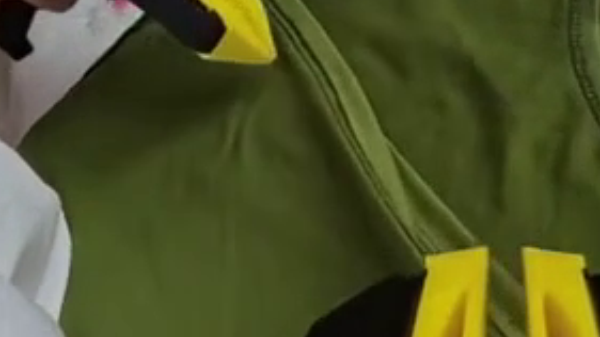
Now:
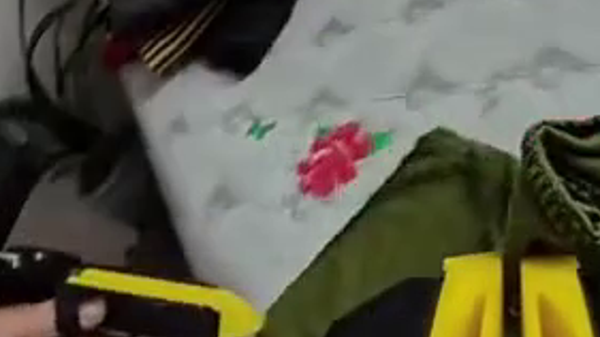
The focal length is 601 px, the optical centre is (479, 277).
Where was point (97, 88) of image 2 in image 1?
out of view
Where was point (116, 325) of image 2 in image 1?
moved
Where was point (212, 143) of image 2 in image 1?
out of view
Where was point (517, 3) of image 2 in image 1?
out of view
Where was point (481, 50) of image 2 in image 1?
out of view
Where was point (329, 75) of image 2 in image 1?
out of view
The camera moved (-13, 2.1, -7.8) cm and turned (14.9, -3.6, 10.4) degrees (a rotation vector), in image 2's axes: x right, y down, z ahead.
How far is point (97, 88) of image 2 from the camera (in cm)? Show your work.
Match in image 1: out of view, so can't triangulate
Depth by eye ~ 123.1 cm
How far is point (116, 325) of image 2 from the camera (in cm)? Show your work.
Match in image 1: it moved, so can't triangulate
Depth by eye ~ 30.4 cm
